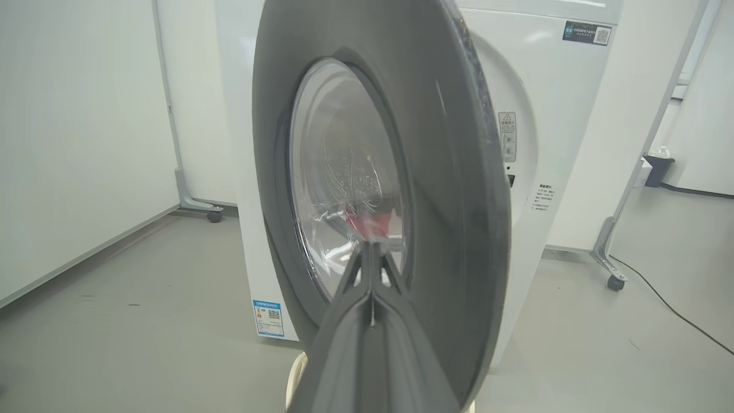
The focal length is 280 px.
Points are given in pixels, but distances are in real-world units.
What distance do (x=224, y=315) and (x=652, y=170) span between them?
343.7 centimetres

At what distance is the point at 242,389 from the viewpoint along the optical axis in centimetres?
55.6

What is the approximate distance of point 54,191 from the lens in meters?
0.71

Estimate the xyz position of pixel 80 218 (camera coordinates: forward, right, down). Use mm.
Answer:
(799, -846, 43)

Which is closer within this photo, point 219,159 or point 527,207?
point 527,207

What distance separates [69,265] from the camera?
78.4 centimetres

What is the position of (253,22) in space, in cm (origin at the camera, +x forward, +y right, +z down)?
(39.9, -16.4, -26.4)

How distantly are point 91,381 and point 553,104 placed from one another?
96.9 centimetres

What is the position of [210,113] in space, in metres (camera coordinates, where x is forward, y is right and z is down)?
(1.059, -0.594, -0.342)

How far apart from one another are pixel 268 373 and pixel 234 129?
1.633 feet

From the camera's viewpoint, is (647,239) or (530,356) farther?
(647,239)

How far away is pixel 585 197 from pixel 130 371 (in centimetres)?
140.5

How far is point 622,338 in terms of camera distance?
0.75 metres

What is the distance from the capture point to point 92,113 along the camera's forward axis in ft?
2.56

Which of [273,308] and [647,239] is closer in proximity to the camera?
[273,308]

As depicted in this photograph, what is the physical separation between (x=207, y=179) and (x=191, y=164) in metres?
0.08

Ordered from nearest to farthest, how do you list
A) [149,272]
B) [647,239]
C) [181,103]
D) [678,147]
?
[149,272], [181,103], [647,239], [678,147]

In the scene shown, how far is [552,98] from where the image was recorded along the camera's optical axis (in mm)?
390

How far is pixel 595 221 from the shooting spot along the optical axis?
1.03m

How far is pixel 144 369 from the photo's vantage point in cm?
57.6

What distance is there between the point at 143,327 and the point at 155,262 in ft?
1.04

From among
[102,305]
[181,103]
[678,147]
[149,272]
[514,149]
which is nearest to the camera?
[514,149]

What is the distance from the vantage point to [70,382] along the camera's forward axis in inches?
20.69
